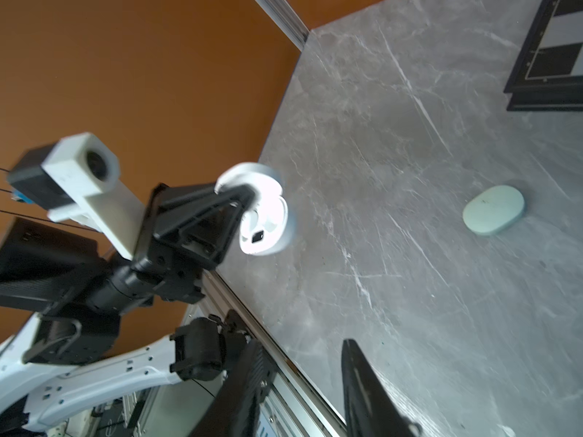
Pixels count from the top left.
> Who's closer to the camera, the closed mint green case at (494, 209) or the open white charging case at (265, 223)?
the open white charging case
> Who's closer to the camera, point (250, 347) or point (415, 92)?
point (250, 347)
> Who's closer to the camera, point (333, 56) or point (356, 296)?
point (356, 296)
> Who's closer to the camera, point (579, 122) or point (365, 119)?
point (579, 122)
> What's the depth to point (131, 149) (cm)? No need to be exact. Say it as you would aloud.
fifty-eight centimetres
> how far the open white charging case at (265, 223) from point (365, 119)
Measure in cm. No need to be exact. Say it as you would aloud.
thirty-seven centimetres
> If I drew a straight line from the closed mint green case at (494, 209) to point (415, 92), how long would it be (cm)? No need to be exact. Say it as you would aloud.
twenty-four centimetres
